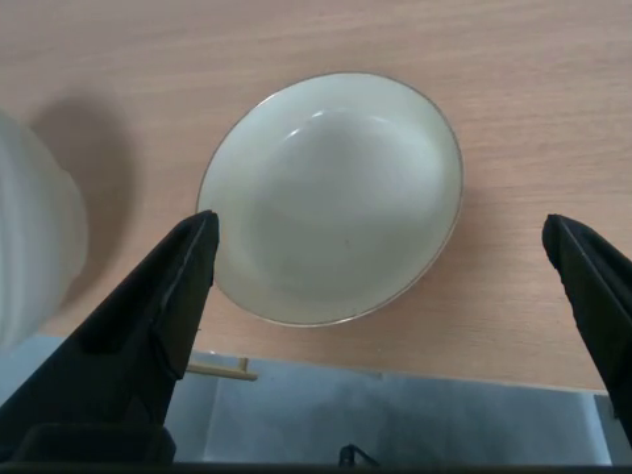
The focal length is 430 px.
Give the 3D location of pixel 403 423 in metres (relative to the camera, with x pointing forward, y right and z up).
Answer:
(0.897, 0.186, -0.394)

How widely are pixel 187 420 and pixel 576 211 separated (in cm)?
95.6

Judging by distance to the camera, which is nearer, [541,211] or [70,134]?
[541,211]

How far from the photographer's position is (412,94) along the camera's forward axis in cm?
23.2

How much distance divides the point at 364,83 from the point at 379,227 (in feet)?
0.282

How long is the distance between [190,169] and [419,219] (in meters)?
0.162

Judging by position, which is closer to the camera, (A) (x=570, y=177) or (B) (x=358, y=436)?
(A) (x=570, y=177)

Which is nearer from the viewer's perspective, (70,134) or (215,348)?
(215,348)

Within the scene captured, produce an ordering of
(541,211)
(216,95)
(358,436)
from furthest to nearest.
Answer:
(358,436)
(216,95)
(541,211)

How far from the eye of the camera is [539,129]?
0.746 ft

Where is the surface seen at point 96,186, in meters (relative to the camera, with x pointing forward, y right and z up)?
(0.324, -0.157, 0.037)

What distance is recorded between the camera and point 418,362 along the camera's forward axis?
20.4 cm

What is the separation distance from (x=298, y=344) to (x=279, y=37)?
0.229 metres

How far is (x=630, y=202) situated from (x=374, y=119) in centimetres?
14.3

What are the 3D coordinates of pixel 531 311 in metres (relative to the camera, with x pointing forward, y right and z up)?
(0.194, 0.101, -0.035)

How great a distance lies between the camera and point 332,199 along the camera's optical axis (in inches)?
9.97

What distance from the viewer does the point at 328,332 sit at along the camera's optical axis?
0.224m

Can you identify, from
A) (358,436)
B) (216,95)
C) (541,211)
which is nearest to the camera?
(541,211)

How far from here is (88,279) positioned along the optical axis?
291mm

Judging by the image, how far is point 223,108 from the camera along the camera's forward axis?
12.35 inches

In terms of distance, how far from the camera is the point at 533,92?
23.7cm

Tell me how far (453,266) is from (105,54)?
1.151ft

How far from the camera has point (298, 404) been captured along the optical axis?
3.249 ft
